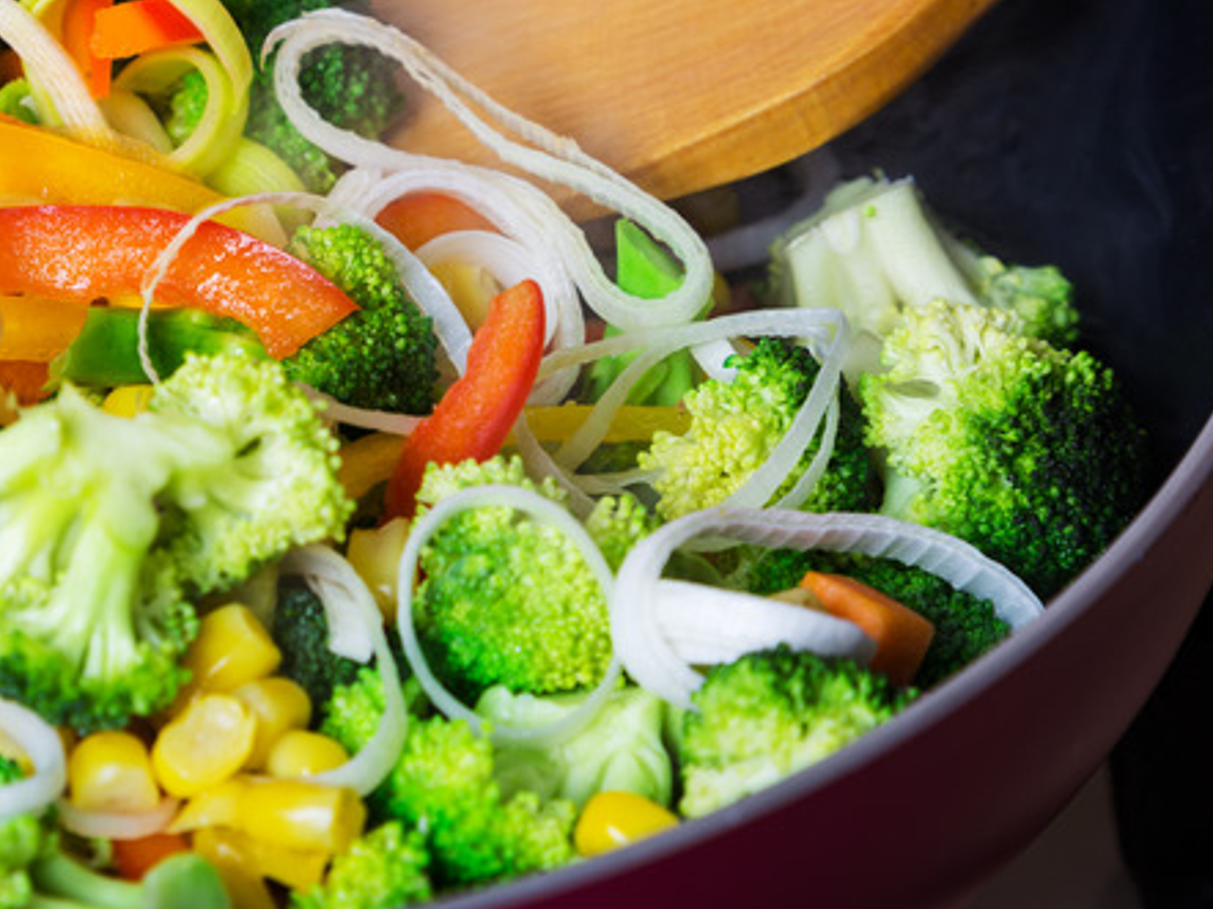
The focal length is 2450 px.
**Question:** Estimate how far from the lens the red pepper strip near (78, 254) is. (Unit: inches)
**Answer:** 9.8 inches

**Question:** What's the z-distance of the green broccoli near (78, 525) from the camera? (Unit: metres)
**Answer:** 0.217 metres

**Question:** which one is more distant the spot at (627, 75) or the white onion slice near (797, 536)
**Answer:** the spot at (627, 75)

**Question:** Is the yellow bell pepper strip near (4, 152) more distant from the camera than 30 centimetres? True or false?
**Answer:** false

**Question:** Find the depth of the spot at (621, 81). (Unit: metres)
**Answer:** 0.289 metres

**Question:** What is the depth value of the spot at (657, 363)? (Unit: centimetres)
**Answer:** 26.3 centimetres

